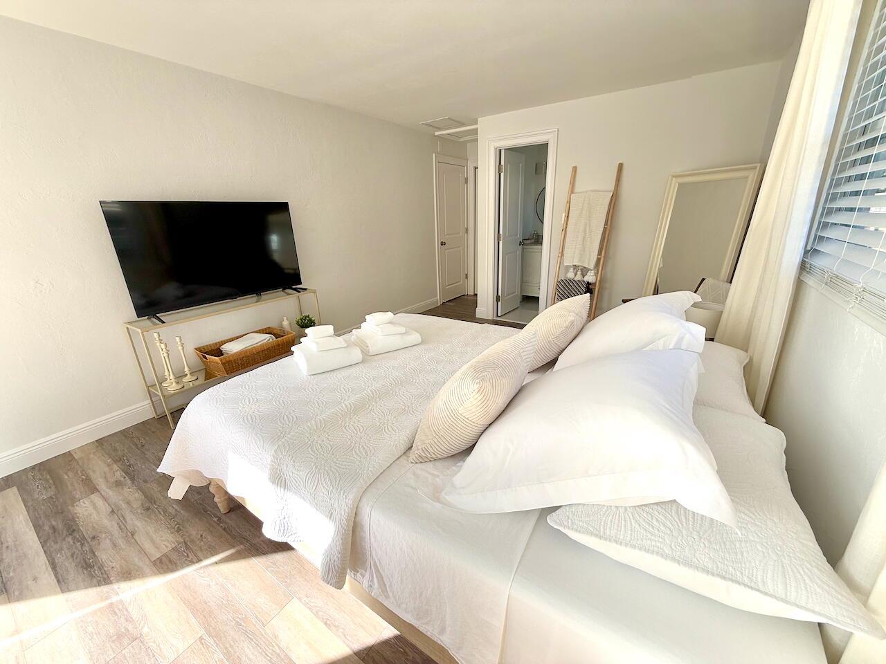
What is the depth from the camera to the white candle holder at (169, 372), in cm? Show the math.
Edge pixels: (158, 341), (178, 390)
Real size parallel to the image plane ≈ 36.8 cm
Size in the image = √((178 - 158)² + (390 - 341)²) = 53 px
Focal length ≈ 360 px
Distance = focal length · real size / size in the image = 360 · 36.8 / 53 = 250.0 cm
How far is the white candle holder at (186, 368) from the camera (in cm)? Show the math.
Edge pixels: (175, 337), (194, 381)
Real size parallel to the image plane ≈ 35.1 cm
Size in the image = √((194 - 175)² + (381 - 337)²) = 48 px
Distance = focal length · real size / size in the image = 360 · 35.1 / 48 = 263.2 cm
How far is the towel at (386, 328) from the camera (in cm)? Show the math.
Edge pixels: (360, 327), (406, 330)
Real size parallel to the image plane ≈ 28.0 cm
Size in the image = √((406 - 360)² + (330 - 327)²) = 46 px
Distance = focal length · real size / size in the image = 360 · 28.0 / 46 = 219.1 cm
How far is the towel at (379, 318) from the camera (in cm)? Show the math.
Edge pixels: (365, 319), (393, 317)
Real size parallel to the image plane ≈ 17.9 cm
Size in the image = √((393 - 365)² + (319 - 317)²) = 28 px
Distance = focal length · real size / size in the image = 360 · 17.9 / 28 = 230.1 cm
